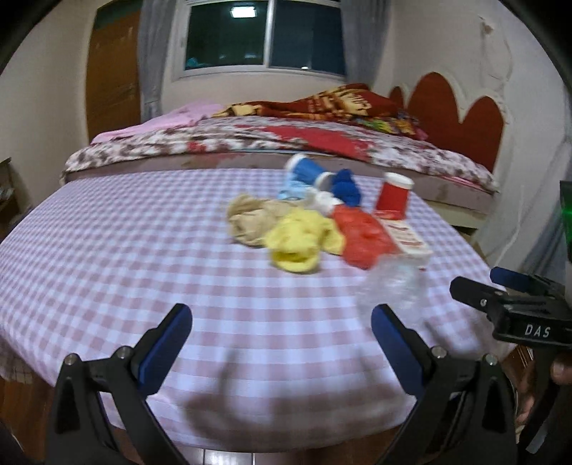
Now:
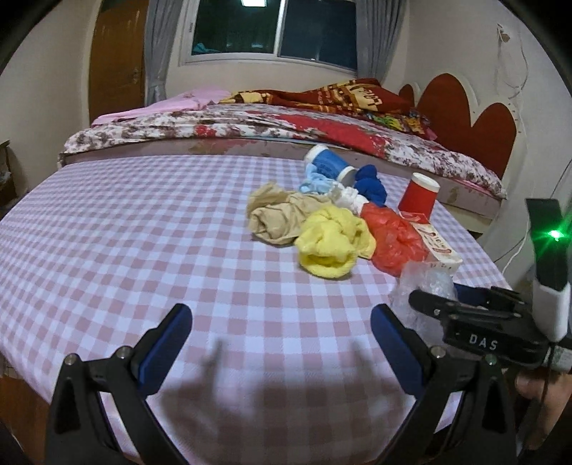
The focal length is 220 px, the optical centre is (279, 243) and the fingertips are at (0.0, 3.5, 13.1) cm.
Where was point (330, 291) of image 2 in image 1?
[299, 284]
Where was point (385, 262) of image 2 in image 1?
[352, 256]
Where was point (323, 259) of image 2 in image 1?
[291, 256]
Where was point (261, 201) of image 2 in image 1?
[238, 208]
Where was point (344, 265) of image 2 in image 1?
[309, 260]
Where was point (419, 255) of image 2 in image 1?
[385, 248]
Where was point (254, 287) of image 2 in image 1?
[234, 282]
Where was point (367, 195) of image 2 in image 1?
[343, 198]
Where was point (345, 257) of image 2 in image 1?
[307, 252]
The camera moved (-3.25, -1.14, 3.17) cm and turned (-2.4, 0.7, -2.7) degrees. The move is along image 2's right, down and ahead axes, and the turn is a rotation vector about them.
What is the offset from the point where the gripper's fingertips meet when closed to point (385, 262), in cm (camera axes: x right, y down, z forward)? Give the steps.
In image 1: (352, 256)
Lens distortion: too large to triangulate
Depth by eye ≈ 21.7 cm
Right of the camera ≈ 11.4 cm
Down from the camera ≈ 2.0 cm
From the fingertips = (right, down, depth) - fingertips = (11.4, 2.0, 21.7) - (0.0, 3.5, 13.1) = (11.4, -1.5, 8.6) cm
Between the fingers? no
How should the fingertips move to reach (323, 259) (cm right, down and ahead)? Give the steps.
In image 1: (291, 256)
Lens distortion: small
Corrected for the turn = (291, 256) rotated by (2.4, -0.7, 2.7) degrees = (288, 247)
Shift in x = 288 - 323 = -35 px
Pixels from centre = 288 - 279 = 9 px
Depth = (focal length * move right - pixels from centre * move ahead) / shift = (220 * (-3.25) - 9 * 3.17) / (-35) = (-715 - 28.53) / (-35) = -743.53 / (-35) = 21.2 cm
Right of the camera = (x - centre x) * depth / focal length = (323 - 279) * 21.2 / 220 = 4.2 cm
Down from the camera = (y - centre y) * depth / focal length = (259 - 243) * 21.2 / 220 = 1.5 cm
From the fingertips = (right, down, depth) - fingertips = (4.2, 1.5, 21.2) - (0.0, 3.5, 13.1) = (4.2, -2.0, 8.1) cm
Between the fingers? no
